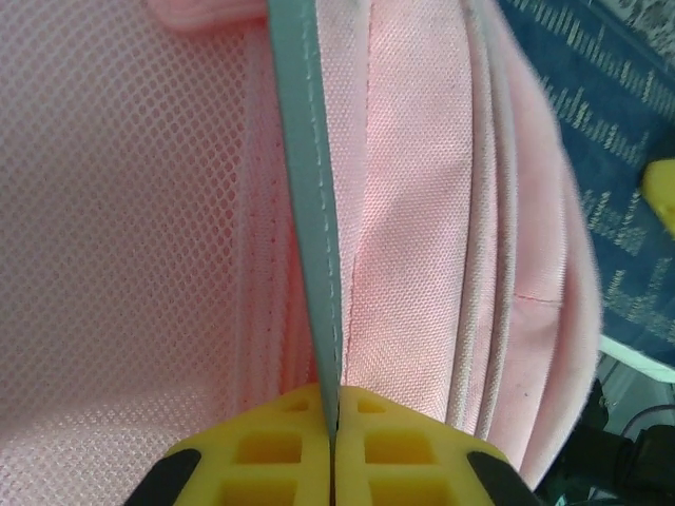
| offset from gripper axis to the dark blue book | right 11.2cm, then up 6.0cm |
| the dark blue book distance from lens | 16.6cm |
